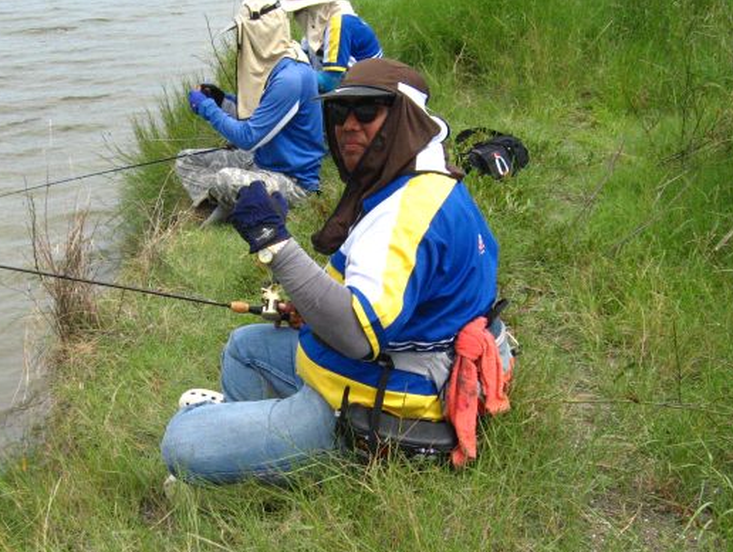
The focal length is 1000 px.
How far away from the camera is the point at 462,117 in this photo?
670 centimetres

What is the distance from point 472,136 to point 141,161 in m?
2.51

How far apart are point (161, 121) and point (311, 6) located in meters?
1.73

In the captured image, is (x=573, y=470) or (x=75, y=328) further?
(x=75, y=328)

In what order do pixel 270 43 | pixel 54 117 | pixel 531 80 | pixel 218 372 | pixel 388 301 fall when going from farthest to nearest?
pixel 54 117, pixel 531 80, pixel 270 43, pixel 218 372, pixel 388 301

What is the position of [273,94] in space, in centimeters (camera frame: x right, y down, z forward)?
(-53, -104, 577)

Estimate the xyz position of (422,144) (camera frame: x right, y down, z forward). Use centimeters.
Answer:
(16, -38, 290)

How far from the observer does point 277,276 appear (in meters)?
2.84

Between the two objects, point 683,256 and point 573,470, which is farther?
point 683,256

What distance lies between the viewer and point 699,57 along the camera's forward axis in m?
6.30

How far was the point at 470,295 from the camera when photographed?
2.97 m

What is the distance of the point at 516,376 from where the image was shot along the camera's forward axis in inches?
136

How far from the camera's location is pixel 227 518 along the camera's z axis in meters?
3.05

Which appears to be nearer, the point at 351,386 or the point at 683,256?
the point at 351,386

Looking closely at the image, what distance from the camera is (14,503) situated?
3403 mm

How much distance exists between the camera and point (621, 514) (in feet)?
9.76

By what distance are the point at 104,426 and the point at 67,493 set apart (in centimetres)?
48

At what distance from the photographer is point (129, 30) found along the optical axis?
35.8ft

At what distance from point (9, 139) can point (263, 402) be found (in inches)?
222

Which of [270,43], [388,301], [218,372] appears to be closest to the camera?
[388,301]

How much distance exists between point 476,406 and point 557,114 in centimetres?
403

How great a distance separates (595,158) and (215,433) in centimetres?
353

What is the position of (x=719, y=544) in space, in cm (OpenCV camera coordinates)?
(100, 76, 284)
